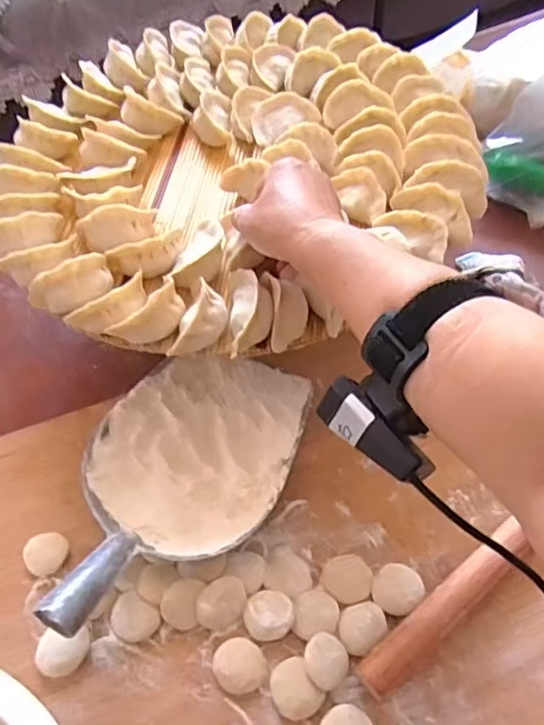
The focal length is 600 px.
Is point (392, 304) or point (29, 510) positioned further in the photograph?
point (29, 510)

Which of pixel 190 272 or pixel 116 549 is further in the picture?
pixel 190 272

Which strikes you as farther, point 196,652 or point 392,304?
point 196,652

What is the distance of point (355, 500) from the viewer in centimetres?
48.1

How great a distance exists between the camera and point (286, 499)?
19.02 inches

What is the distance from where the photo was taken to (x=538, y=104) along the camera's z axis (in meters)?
0.612

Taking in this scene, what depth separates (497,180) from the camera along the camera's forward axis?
0.689 m

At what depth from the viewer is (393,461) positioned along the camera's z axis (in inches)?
12.61

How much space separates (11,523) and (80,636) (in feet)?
0.392

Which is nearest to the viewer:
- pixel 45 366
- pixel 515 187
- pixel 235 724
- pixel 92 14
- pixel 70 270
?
pixel 235 724

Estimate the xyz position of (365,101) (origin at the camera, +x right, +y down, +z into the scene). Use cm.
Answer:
(8.9, -24.8, 57.8)

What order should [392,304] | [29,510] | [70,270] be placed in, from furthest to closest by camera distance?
[29,510]
[70,270]
[392,304]

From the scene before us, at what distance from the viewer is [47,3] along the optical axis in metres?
1.167

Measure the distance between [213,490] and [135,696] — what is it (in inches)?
5.87

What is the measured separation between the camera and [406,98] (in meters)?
0.583

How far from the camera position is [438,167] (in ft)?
1.672

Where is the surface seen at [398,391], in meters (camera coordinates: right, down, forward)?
(0.064, 0.015, 0.304)

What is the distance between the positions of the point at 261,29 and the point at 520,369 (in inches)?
21.70

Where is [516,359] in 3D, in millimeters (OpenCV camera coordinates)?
(103, -1, 254)

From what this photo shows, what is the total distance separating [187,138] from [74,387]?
265 millimetres

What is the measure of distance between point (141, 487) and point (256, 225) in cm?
21.7

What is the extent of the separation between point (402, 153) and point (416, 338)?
0.294 m

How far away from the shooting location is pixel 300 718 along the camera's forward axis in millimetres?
389
